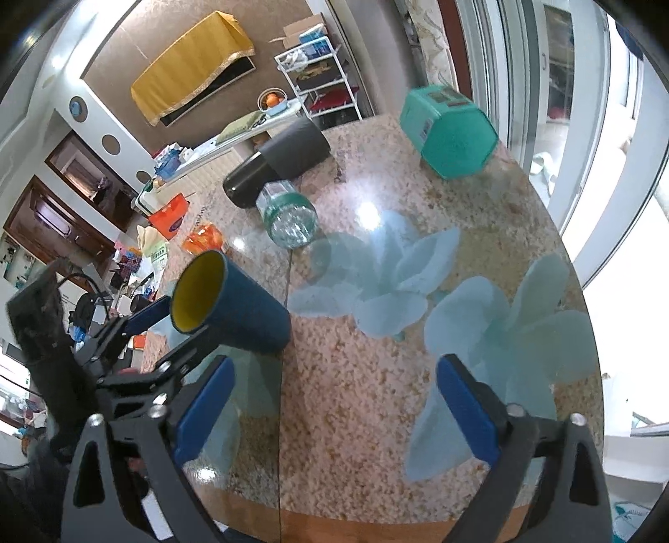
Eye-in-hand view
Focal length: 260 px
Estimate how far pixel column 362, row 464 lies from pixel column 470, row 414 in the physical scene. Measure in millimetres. 160 millimetres
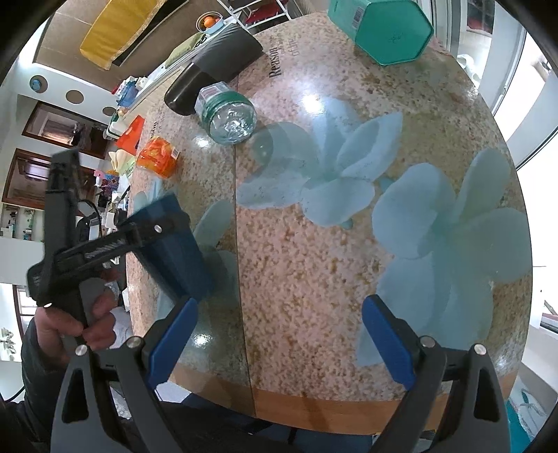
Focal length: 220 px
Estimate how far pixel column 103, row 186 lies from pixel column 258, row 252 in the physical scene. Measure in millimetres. 1506 millimetres
